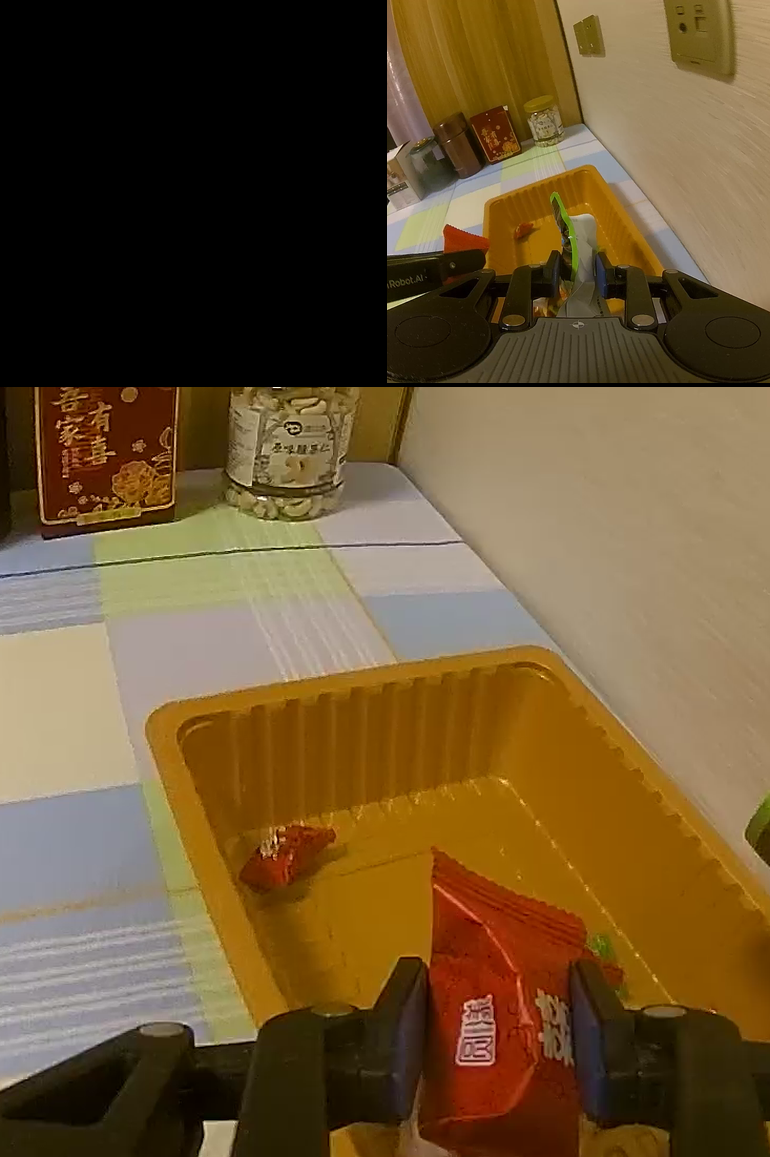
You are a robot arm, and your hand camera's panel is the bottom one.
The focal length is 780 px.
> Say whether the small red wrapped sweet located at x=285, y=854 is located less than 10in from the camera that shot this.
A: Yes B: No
B
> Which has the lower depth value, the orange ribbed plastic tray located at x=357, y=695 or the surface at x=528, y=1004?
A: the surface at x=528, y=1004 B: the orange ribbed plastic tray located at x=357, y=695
A
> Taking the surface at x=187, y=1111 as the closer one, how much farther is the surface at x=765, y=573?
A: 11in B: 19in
A
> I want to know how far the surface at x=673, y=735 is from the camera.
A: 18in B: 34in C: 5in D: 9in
A
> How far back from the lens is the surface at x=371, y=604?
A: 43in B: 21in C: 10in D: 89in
B
